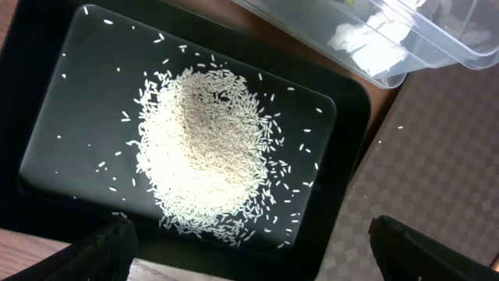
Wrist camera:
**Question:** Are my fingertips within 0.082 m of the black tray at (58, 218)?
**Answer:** No

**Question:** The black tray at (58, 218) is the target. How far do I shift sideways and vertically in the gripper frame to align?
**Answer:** Left by 0.155 m, down by 0.072 m

